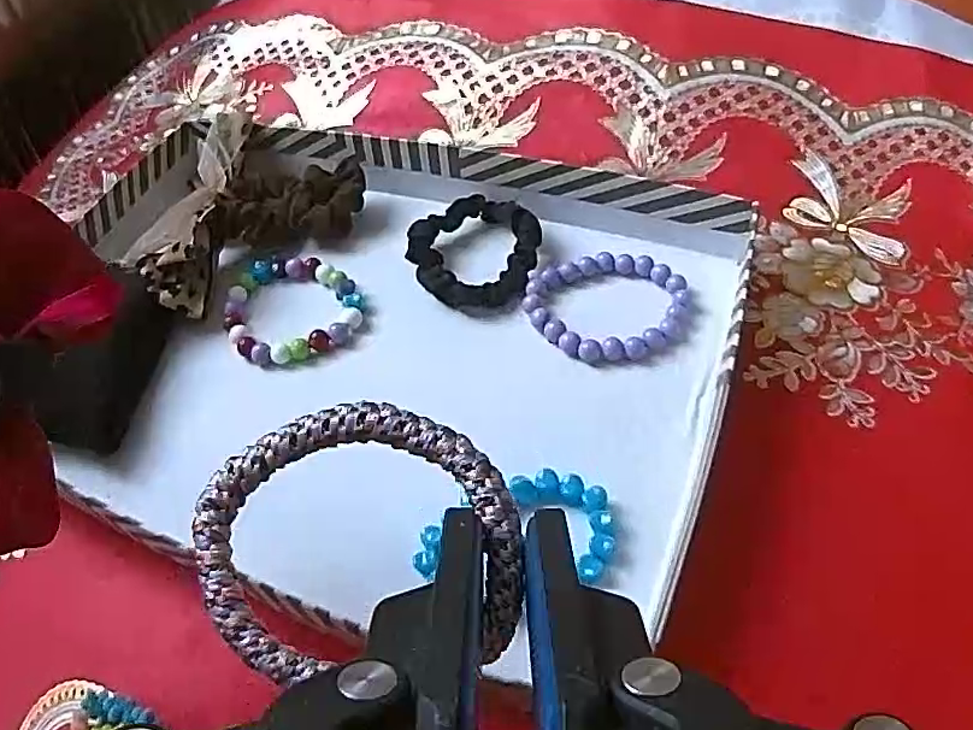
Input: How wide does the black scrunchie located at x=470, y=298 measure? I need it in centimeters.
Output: 6.1 centimeters
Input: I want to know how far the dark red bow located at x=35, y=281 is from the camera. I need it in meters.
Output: 0.185 meters
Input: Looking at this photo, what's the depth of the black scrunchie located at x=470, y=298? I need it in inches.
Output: 12.7 inches
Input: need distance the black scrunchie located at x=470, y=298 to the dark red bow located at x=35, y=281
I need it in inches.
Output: 7.3 inches
